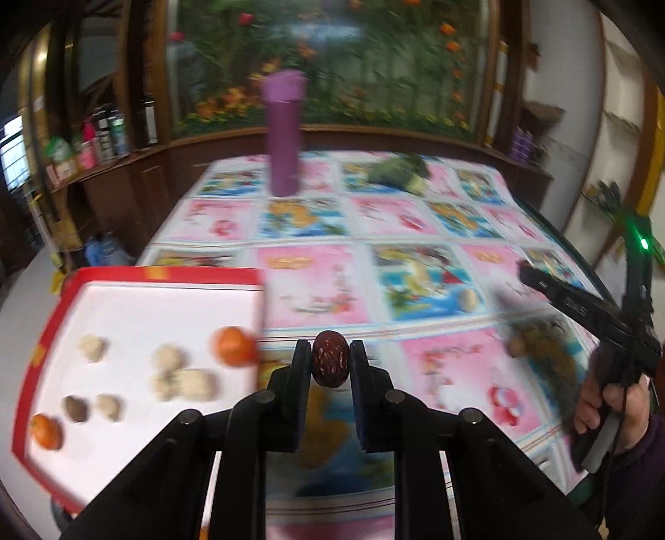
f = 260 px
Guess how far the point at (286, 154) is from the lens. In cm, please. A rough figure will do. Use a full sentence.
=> The depth of the point at (286, 154) is 37 centimetres.
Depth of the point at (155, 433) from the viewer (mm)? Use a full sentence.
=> Along the camera's viewing axis, the point at (155, 433) is 131 millimetres out.
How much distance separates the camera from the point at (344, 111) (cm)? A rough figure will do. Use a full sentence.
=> The point at (344, 111) appears at a camera distance of 108 centimetres.
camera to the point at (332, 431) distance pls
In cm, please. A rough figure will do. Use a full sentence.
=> The estimated depth of the point at (332, 431) from the camera is 16 centimetres.
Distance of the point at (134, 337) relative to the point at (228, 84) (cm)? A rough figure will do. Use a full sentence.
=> The 3D distance between the point at (228, 84) and the point at (134, 337) comes to 127 centimetres.
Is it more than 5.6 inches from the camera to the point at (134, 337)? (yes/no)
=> Yes.
